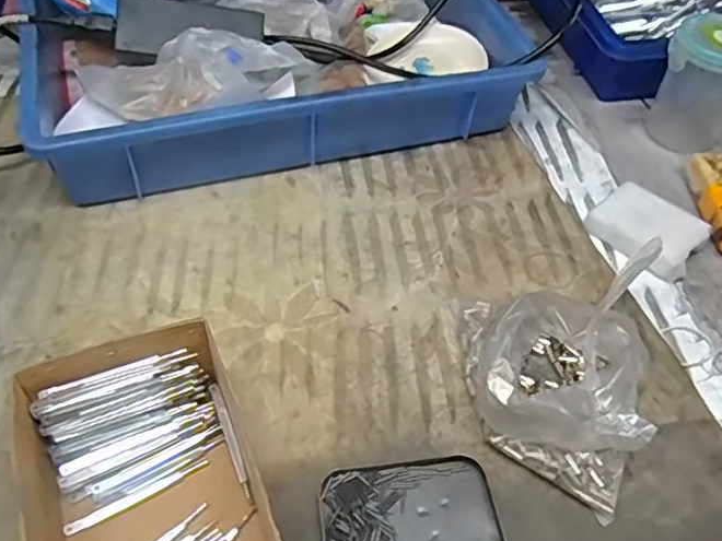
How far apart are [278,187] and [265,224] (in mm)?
46

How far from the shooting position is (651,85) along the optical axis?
63.4 cm

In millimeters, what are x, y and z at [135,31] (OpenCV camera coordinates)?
(-194, -206, 567)

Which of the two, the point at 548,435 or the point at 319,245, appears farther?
the point at 319,245

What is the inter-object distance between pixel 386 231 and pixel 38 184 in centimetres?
29.3

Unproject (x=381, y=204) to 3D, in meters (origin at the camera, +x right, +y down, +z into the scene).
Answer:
(0.017, -0.056, 0.563)

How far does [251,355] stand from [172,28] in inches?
12.14

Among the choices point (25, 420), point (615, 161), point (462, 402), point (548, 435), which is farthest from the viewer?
point (615, 161)

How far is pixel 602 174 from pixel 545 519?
334 mm

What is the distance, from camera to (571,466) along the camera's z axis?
1.288 ft

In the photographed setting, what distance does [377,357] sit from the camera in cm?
45.9

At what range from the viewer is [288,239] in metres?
0.529

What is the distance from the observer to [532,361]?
464 mm

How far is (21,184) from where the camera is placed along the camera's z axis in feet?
1.799

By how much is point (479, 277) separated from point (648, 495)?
19.2cm

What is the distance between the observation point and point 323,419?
16.73 inches

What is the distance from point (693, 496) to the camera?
15.69 inches

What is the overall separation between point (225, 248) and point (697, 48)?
42.5 centimetres

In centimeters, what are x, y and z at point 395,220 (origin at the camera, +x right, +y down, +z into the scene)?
(2.9, -4.2, 55.2)

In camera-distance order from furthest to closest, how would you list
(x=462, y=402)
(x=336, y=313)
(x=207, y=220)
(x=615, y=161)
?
1. (x=615, y=161)
2. (x=207, y=220)
3. (x=336, y=313)
4. (x=462, y=402)

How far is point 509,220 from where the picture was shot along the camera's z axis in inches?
21.80

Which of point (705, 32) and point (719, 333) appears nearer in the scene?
point (719, 333)

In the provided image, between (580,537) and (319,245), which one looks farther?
(319,245)
